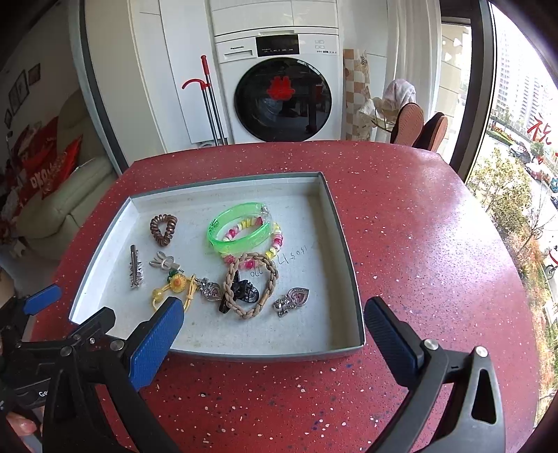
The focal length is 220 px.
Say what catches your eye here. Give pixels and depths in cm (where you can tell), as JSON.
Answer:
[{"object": "chairs", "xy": [419, 129], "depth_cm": 56.2}, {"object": "tall window", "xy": [516, 122]}]

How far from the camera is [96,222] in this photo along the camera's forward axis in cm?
31.3

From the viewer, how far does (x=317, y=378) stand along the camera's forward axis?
0.462ft

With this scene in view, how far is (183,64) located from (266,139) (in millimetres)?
654

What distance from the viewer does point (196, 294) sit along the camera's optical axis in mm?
196

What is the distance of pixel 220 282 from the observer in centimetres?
20.4

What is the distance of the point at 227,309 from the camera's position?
178mm

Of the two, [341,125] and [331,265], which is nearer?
[331,265]

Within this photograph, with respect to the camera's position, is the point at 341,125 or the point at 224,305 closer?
the point at 224,305

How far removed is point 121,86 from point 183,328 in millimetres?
1016

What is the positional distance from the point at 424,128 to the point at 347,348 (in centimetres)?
84.7

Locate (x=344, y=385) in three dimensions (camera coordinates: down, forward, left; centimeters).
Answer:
(11.6, 13.4, -5.6)

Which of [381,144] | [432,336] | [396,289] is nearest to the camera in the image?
[432,336]

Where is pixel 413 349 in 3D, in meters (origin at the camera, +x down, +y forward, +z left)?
(0.042, 0.060, -0.053)

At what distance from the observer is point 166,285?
0.653 feet

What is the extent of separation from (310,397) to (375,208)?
233 millimetres

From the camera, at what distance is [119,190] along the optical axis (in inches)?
14.93

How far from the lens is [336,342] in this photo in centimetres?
15.7
